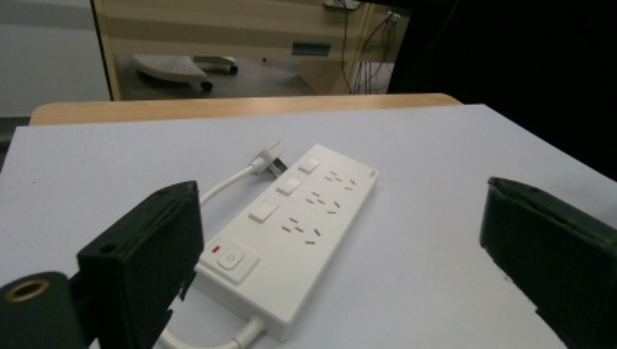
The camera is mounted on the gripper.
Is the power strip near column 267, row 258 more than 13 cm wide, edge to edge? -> No.
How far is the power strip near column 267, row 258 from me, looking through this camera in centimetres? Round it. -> 24 cm.
